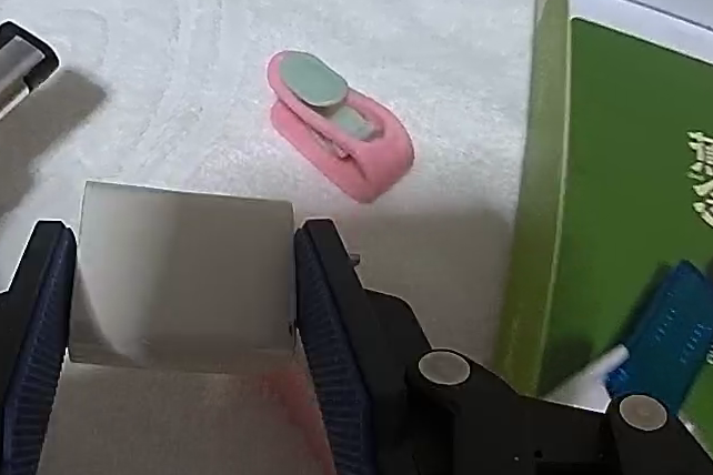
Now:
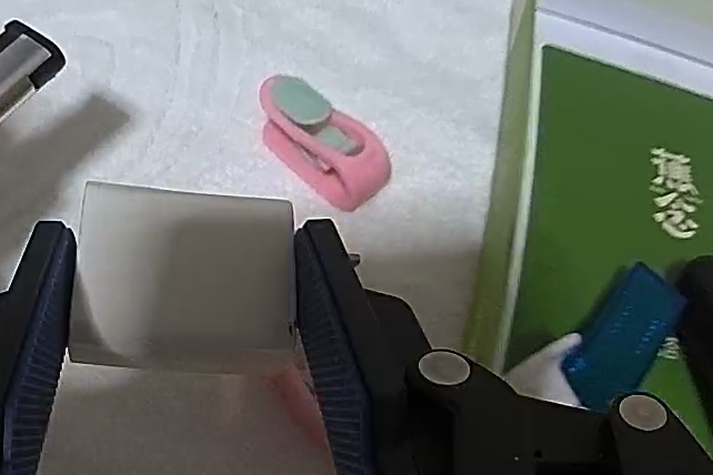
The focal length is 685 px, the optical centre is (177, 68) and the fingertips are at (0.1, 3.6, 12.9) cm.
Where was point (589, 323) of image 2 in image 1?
[631, 327]
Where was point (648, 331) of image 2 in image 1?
[693, 336]
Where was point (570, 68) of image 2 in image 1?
[602, 43]
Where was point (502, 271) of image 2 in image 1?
[539, 271]
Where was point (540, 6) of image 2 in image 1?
out of view
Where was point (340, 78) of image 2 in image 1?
[354, 52]
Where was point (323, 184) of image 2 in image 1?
[339, 171]
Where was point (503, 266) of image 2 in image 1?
[540, 266]
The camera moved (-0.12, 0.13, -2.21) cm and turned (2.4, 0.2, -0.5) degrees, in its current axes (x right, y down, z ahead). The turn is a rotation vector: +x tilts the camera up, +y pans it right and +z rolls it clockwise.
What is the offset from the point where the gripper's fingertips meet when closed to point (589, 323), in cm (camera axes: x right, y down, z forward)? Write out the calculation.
Same point in image 1: (631, 327)
Lens distortion: too large to triangulate
Depth ≈ 15.7 cm
Right of the camera ≈ 11.6 cm
Down from the camera ≈ 7.2 cm
Offset = (right, down, depth) - fingertips = (11.6, 7.2, 15.7) - (0.1, 3.6, 12.9) = (11.5, 3.6, 2.8) cm
Would closing now pinch that exact spot? no
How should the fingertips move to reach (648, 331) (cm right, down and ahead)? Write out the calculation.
Same point in image 1: (693, 336)
Lens distortion: too large to triangulate
Depth ≈ 14.3 cm
Right of the camera ≈ 12.8 cm
Down from the camera ≈ 7.1 cm
Offset = (right, down, depth) - fingertips = (12.8, 7.1, 14.3) - (0.1, 3.6, 12.9) = (12.7, 3.5, 1.4) cm
Would closing now pinch that exact spot? no
